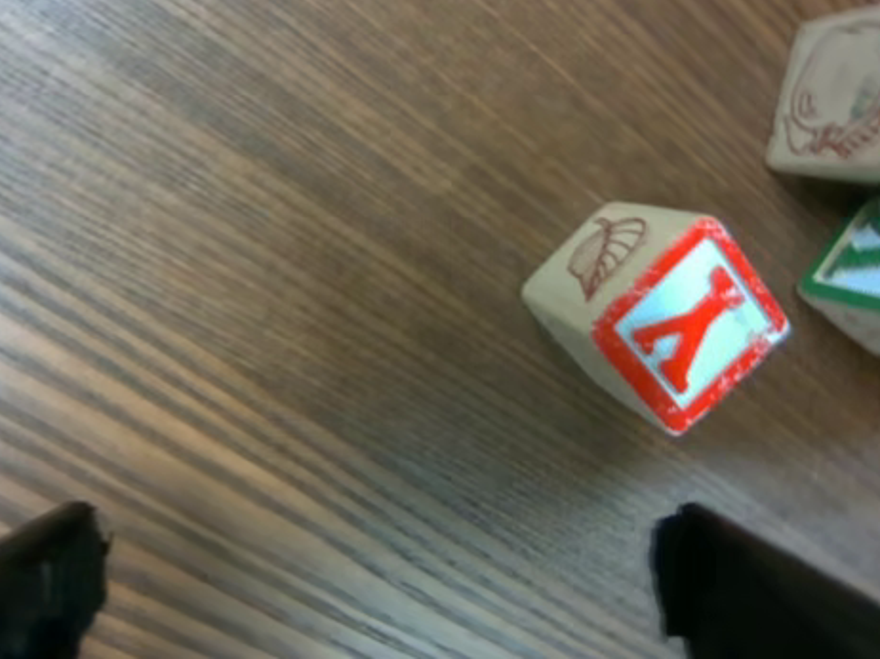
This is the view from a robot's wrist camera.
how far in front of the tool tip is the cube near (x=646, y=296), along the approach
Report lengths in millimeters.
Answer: About 22 millimeters
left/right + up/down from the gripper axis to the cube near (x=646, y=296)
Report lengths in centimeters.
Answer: 4.3 centimeters right / 3.1 centimeters up
